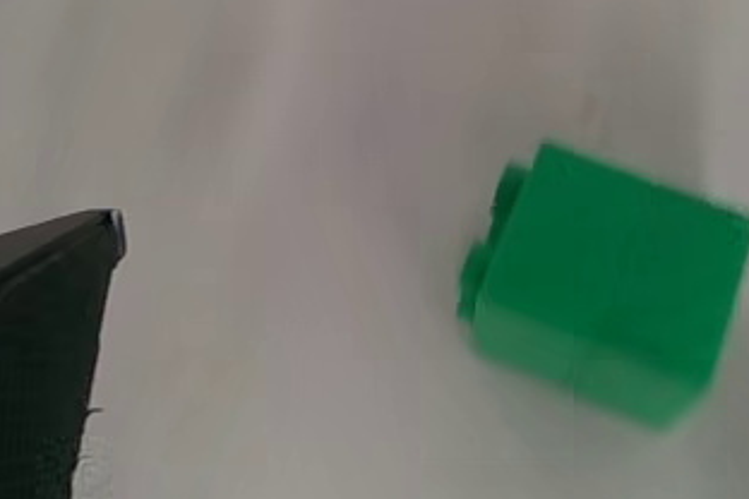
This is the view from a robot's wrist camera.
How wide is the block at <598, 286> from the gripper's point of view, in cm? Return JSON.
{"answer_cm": 4.0}

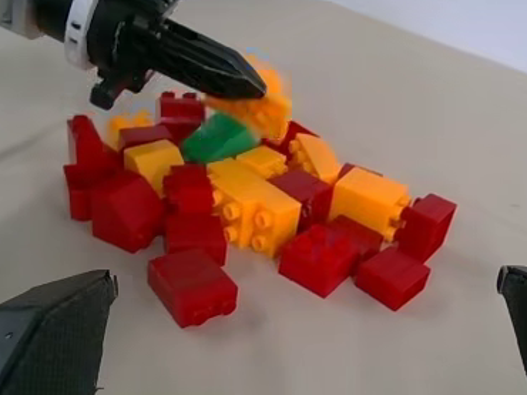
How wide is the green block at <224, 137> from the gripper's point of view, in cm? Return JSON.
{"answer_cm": 4.2}

